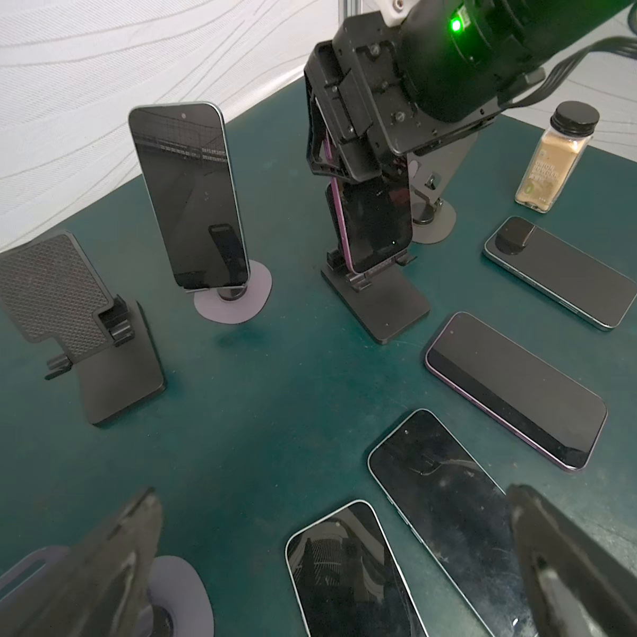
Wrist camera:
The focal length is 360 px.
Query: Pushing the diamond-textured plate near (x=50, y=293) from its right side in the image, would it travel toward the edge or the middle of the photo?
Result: the edge
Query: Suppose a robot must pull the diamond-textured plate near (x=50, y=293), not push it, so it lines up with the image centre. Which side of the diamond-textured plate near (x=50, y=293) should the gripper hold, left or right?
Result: right
